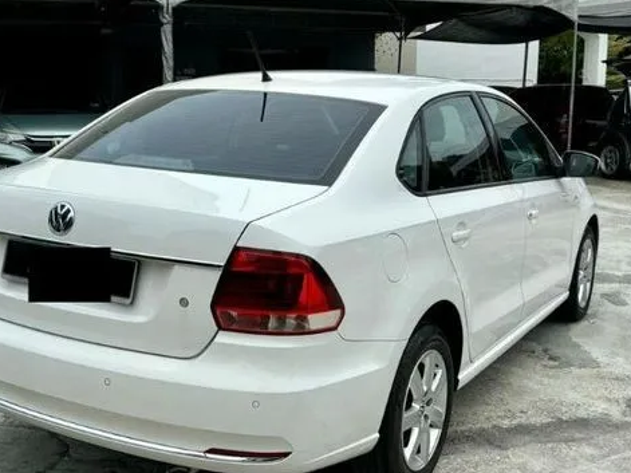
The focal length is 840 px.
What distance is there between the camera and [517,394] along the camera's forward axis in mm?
4266

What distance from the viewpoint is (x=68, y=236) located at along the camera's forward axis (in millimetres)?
2698

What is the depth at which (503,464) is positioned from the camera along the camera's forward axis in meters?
3.51

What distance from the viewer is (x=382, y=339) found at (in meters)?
2.78

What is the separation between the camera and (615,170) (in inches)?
549

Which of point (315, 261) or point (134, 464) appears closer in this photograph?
point (315, 261)

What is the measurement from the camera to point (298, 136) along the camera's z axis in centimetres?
320

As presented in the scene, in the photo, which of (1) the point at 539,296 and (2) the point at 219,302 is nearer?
(2) the point at 219,302

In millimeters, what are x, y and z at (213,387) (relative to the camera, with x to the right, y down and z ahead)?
(-302, 445, 2506)

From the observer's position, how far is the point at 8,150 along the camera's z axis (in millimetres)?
9455

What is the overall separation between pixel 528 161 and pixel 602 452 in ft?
4.89

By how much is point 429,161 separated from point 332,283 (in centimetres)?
97

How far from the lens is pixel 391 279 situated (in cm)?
285

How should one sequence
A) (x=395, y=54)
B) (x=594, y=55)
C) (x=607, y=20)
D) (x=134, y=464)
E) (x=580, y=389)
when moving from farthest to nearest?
1. (x=594, y=55)
2. (x=395, y=54)
3. (x=607, y=20)
4. (x=580, y=389)
5. (x=134, y=464)

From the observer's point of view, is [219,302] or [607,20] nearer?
[219,302]

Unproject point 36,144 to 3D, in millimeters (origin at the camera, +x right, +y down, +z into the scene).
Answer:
(-3205, -1064, 9519)

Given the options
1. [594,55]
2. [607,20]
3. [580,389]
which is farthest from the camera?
[594,55]

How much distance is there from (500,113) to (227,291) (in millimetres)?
2275

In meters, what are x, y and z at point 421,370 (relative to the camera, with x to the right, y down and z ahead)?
(0.38, 0.48, 3.12)

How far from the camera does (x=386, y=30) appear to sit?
17089 mm

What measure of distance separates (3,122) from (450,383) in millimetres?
8151

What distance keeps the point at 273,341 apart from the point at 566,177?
9.04ft

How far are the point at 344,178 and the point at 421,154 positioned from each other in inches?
21.4
